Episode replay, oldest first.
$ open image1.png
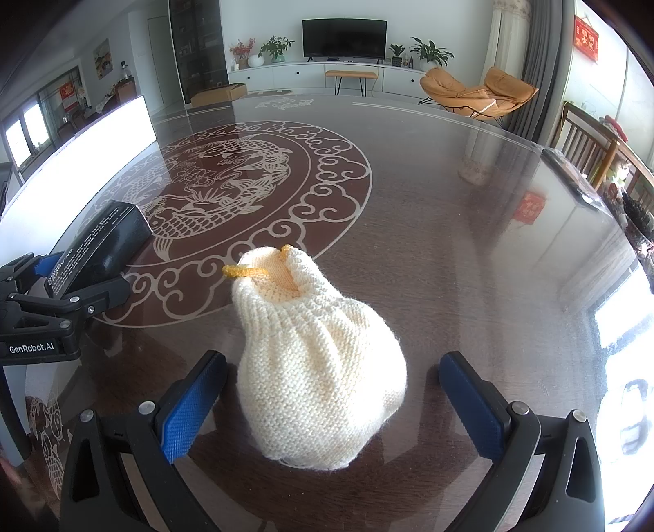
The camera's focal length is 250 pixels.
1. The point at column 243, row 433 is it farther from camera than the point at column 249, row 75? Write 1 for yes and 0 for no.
0
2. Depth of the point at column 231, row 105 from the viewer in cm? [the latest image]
41
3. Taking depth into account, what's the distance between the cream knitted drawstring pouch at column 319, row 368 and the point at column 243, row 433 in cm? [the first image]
6
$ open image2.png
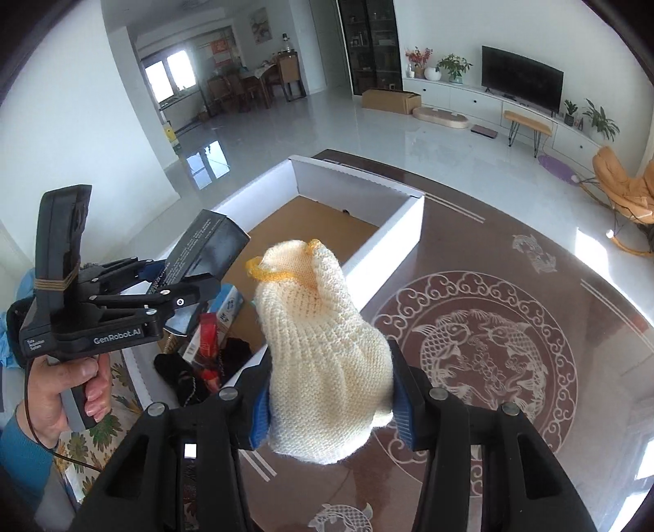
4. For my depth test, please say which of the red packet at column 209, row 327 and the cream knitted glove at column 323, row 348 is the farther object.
red packet
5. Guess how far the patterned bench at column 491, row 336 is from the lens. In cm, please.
31
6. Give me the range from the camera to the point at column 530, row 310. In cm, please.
31
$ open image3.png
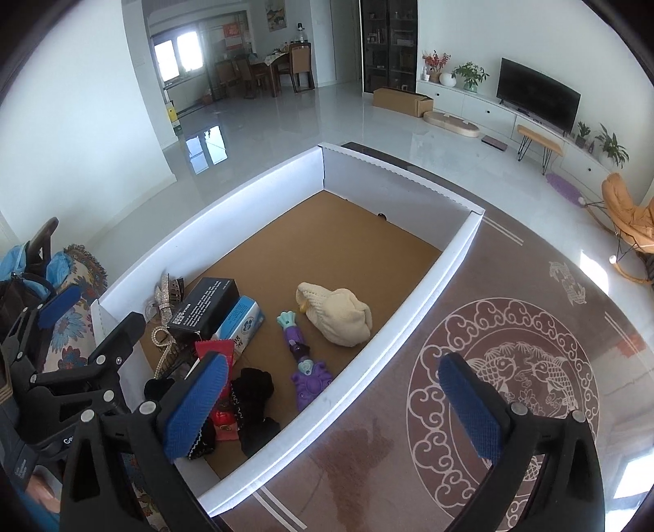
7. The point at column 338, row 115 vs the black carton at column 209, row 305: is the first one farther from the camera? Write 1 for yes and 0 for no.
1
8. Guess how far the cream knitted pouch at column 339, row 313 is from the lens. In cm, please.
26
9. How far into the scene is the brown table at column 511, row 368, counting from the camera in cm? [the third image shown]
26
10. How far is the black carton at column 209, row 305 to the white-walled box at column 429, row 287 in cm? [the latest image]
25
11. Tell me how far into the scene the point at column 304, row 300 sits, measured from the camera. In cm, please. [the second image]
12
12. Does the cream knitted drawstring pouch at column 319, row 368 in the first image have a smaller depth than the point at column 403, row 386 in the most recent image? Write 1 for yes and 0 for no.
1
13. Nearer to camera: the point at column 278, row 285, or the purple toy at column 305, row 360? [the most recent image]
purple toy at column 305, row 360
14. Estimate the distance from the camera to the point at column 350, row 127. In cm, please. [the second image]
221
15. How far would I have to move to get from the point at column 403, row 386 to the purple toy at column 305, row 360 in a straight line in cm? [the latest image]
12
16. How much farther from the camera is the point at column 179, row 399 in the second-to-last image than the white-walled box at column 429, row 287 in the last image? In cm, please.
7
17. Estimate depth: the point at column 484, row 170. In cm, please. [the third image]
155
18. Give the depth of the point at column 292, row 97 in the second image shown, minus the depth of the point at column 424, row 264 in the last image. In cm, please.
312
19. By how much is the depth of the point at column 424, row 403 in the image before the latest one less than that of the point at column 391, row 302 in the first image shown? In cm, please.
6
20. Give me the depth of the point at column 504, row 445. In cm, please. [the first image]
5
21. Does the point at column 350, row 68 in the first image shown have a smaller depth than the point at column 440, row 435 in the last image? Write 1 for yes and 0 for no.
0
